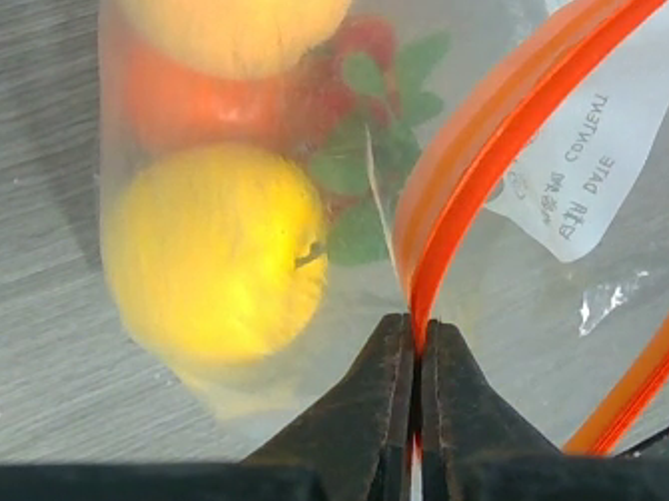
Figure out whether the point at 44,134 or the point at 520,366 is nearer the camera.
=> The point at 44,134
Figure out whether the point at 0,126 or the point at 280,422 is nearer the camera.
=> The point at 0,126
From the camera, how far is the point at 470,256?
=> 16.6 in
